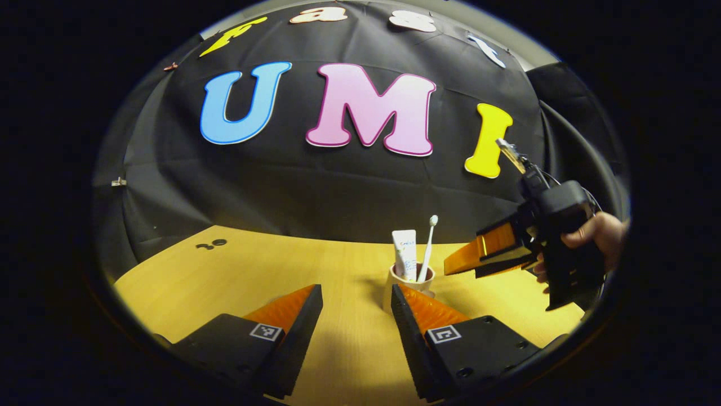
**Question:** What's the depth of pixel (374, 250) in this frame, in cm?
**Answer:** Pixel (374, 250) sits about 53.2 cm away.

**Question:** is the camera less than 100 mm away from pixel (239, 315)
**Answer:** No.

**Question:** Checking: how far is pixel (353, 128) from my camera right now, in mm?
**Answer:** It's 451 mm away.

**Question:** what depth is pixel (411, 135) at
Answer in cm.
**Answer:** Looks like 47.0 cm.

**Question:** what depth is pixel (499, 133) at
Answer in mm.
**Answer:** Pixel (499, 133) sits about 458 mm away.

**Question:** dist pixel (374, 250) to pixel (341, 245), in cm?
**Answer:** Close to 10.3 cm.

